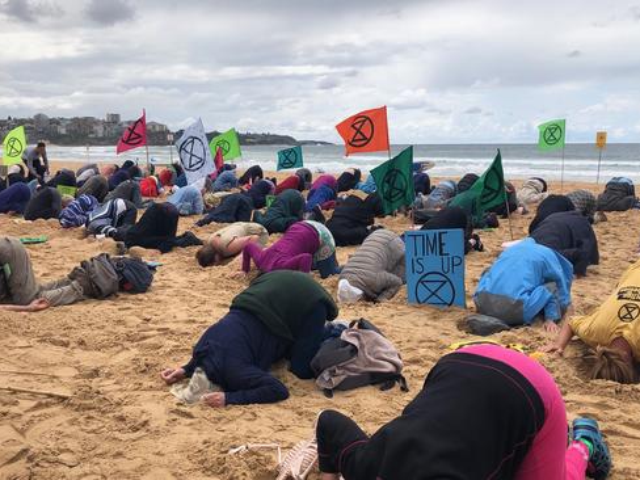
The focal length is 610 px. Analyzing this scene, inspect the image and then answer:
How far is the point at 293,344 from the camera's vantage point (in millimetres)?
4106

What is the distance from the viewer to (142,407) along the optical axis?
3.66m

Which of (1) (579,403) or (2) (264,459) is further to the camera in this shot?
(1) (579,403)

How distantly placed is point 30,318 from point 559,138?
12.9 metres

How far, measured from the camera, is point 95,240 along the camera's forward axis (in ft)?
31.2

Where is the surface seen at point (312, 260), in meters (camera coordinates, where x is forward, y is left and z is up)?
(6.89, 0.08, -0.23)

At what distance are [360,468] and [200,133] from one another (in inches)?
410

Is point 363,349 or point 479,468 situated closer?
point 479,468

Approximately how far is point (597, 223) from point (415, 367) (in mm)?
7662

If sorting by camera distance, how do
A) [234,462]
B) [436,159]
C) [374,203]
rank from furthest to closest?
[436,159], [374,203], [234,462]

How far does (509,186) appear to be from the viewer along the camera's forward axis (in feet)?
39.2

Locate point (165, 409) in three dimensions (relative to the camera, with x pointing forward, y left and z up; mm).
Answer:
(3621, 907, -1001)

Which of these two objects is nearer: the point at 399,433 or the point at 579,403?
the point at 399,433

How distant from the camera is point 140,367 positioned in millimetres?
4264

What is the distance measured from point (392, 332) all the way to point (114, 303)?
2770mm

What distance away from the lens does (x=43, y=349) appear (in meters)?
4.65

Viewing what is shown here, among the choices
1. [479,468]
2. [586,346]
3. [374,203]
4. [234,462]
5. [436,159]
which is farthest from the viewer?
[436,159]

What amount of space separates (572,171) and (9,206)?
87.2ft

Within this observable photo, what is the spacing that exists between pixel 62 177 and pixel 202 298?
10019 mm

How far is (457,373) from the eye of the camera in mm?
2141

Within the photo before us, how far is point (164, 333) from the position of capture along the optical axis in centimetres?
502

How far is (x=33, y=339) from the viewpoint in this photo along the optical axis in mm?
4874

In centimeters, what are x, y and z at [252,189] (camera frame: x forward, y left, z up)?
(1395, 154, 115)
